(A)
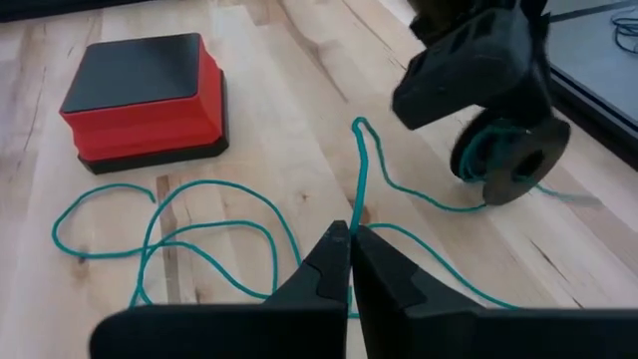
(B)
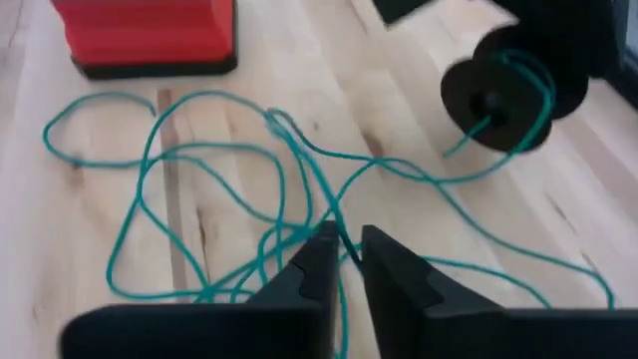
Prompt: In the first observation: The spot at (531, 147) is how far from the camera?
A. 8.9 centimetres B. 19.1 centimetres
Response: B.

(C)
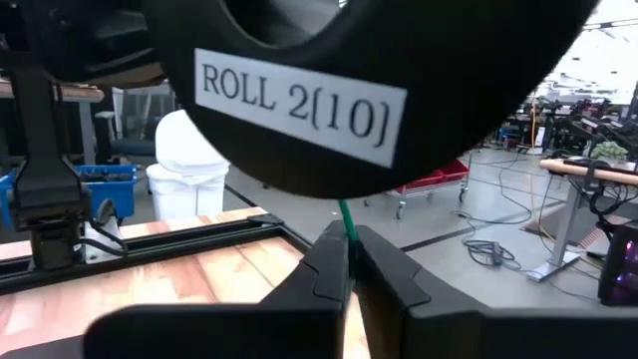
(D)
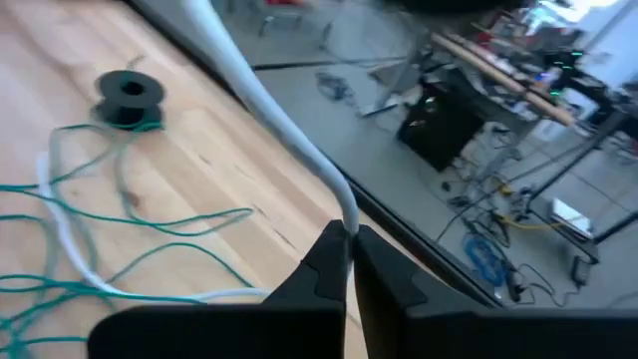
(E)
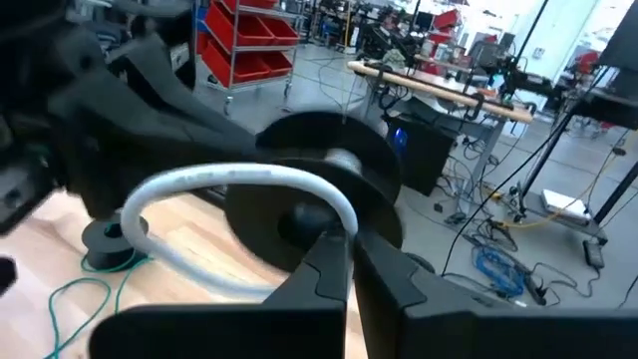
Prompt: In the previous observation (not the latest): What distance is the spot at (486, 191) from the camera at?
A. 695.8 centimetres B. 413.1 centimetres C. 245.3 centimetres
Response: C.

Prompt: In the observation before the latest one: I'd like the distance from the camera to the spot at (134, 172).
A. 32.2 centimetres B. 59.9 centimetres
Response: A.

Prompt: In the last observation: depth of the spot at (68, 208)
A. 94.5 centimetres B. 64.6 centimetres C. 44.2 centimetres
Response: C.

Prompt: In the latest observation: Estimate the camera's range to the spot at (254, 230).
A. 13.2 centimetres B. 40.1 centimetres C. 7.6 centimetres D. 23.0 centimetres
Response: A.

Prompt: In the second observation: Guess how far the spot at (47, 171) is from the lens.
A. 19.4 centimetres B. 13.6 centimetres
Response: A.

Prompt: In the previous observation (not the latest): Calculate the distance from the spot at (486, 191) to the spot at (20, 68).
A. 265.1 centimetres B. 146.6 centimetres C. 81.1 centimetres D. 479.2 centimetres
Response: A.

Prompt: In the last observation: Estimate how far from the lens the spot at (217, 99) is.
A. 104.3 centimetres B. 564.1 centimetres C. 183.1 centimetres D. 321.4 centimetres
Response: D.

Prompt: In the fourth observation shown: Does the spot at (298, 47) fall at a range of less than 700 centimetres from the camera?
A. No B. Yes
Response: B.

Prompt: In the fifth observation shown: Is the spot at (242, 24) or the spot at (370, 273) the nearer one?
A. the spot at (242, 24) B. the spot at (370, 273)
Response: B.

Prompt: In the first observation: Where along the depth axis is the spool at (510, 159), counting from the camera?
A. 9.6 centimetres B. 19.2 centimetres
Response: B.

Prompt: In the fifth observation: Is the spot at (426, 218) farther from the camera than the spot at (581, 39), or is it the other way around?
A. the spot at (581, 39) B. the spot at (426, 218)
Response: A.

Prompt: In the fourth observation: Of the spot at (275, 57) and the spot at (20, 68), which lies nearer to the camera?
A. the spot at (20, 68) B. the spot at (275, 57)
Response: A.

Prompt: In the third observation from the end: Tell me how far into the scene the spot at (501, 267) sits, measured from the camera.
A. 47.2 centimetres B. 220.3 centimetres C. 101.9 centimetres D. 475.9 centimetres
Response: B.

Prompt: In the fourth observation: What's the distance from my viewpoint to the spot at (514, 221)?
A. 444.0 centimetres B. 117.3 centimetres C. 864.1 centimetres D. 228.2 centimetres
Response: D.

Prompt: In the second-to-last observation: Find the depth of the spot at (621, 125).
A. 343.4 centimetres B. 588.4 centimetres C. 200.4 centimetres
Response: C.

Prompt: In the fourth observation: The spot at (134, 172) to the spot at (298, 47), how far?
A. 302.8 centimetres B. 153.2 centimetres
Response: A.

